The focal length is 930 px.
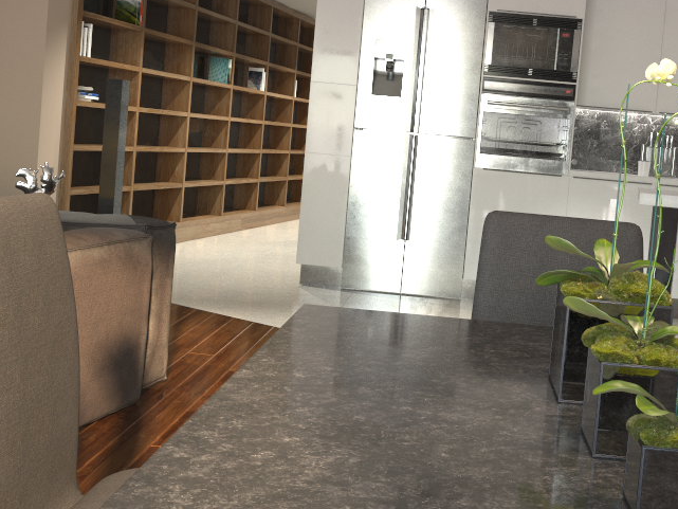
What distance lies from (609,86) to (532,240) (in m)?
4.89

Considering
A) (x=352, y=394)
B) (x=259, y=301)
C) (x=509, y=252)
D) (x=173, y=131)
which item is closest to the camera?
(x=352, y=394)

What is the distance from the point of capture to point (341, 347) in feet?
5.12

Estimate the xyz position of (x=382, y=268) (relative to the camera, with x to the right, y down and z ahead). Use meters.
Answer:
(0.32, 0.10, 6.73)

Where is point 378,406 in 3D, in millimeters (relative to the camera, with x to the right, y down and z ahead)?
(52, 199, 1237)

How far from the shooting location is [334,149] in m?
6.68

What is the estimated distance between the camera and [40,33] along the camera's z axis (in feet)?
21.1

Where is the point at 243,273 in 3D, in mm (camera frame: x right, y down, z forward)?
(-708, 138, 7159)

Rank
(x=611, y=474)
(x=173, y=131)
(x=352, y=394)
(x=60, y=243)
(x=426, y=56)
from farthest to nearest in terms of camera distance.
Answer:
1. (x=173, y=131)
2. (x=426, y=56)
3. (x=60, y=243)
4. (x=352, y=394)
5. (x=611, y=474)

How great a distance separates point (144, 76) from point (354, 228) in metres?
2.70

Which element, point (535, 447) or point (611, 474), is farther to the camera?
point (535, 447)

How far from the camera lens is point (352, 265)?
677 centimetres

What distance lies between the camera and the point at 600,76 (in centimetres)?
661

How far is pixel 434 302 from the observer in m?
6.51

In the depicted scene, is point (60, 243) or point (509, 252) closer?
point (60, 243)

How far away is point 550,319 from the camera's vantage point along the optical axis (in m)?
2.10

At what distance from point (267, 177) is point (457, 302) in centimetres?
473

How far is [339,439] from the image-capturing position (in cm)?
110

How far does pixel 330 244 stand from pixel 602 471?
226 inches

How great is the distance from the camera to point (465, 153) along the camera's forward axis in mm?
6567

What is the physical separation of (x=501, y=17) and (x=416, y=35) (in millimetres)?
622

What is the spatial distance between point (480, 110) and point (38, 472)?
5325 millimetres
